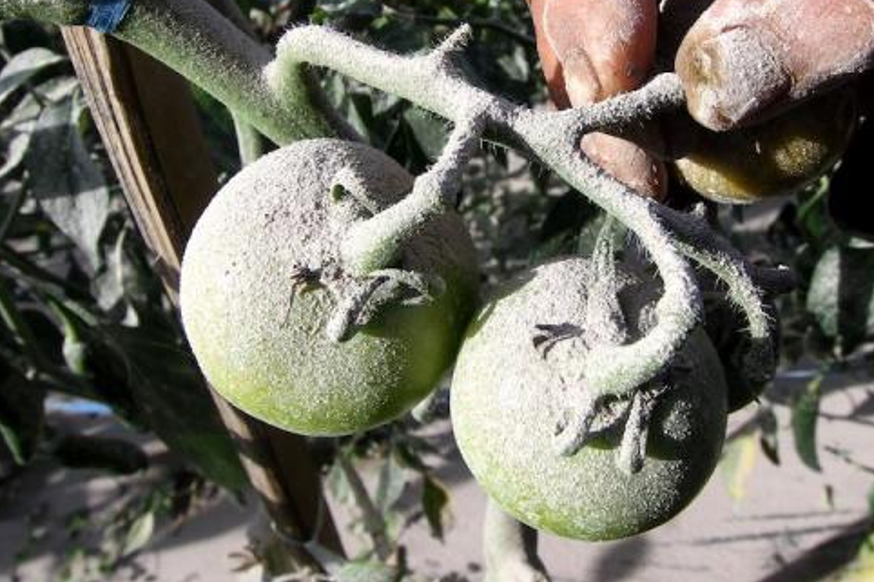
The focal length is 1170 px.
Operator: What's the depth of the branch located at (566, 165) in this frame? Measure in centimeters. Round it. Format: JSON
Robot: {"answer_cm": 21}
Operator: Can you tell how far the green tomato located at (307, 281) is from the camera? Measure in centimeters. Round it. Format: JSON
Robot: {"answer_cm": 23}
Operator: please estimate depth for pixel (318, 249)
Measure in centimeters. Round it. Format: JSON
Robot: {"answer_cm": 23}
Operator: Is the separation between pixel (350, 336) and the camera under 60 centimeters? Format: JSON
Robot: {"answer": true}
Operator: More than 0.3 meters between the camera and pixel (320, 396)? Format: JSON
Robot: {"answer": false}
